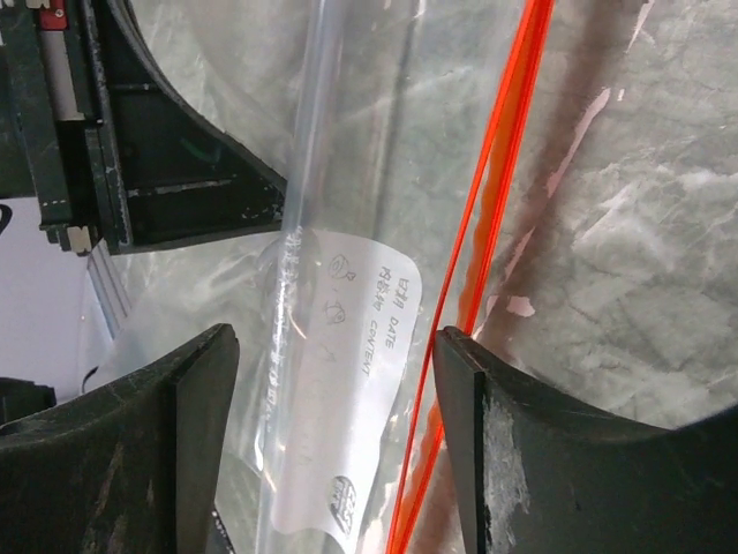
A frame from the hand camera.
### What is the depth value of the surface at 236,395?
Close to 12.1 inches.

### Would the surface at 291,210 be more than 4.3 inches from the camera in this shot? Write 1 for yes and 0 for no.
1

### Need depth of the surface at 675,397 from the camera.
4.8 inches from the camera.

